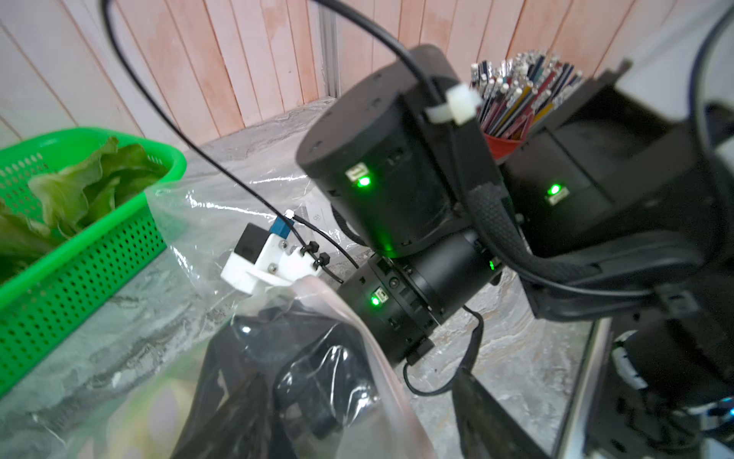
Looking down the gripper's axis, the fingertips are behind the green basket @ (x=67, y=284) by 13.9 centimeters.
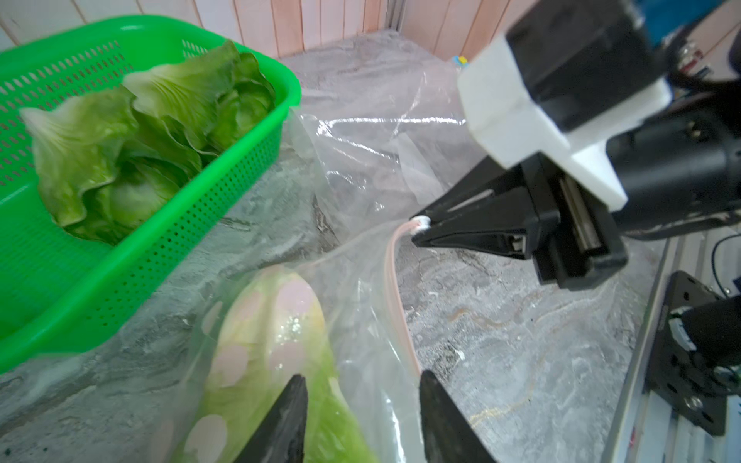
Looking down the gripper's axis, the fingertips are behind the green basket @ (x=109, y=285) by 7.6 centimeters.
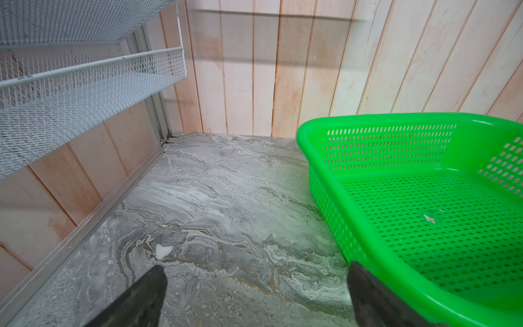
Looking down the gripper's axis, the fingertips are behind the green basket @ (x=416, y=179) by 21.9 centimeters.
